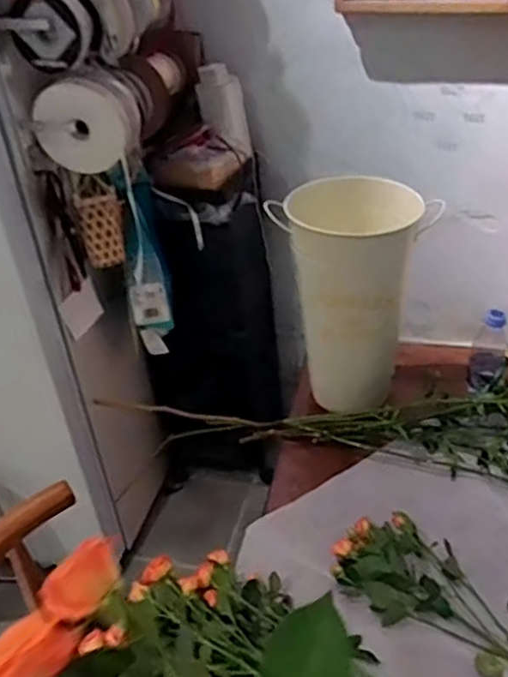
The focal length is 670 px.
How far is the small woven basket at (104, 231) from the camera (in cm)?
138.0
